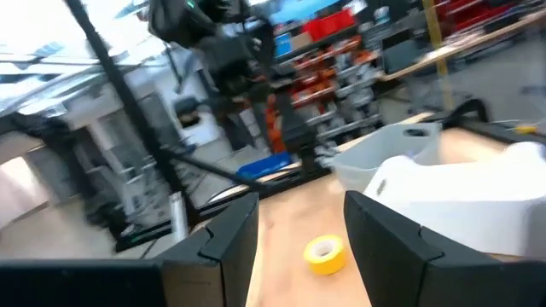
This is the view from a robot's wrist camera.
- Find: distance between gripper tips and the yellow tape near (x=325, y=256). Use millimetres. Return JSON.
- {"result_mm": 335}
